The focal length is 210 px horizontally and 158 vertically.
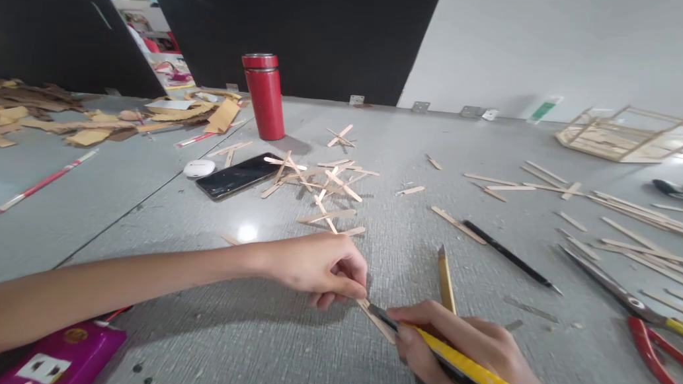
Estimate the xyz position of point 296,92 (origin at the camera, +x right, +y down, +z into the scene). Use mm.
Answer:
(-166, -480, 721)

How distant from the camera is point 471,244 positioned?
339 mm

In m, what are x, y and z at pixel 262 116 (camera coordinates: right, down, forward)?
(-0.175, -0.223, 0.438)

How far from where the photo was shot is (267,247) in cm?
20.7

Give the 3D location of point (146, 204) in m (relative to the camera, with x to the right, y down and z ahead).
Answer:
(-0.316, 0.028, 0.315)

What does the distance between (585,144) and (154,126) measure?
108.8cm

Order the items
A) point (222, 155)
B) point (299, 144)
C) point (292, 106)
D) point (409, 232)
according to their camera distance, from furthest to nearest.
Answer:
point (292, 106) → point (299, 144) → point (222, 155) → point (409, 232)

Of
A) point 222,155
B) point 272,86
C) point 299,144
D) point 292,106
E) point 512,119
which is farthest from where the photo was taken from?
point 512,119

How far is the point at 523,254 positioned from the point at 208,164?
536 millimetres

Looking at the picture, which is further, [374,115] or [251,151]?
[374,115]

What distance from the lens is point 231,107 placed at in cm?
56.4

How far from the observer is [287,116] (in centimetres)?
61.0

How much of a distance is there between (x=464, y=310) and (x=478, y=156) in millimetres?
429

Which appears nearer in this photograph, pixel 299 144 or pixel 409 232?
pixel 409 232

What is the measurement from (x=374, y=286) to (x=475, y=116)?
793mm

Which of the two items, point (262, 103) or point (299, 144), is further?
point (299, 144)

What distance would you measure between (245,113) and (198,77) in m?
0.37

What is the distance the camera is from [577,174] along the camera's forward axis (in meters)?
0.52

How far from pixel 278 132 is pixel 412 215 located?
376mm

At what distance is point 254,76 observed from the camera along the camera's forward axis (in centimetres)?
36.0

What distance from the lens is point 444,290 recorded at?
0.917ft

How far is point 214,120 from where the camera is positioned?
501 millimetres

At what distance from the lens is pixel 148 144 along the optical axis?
433 millimetres
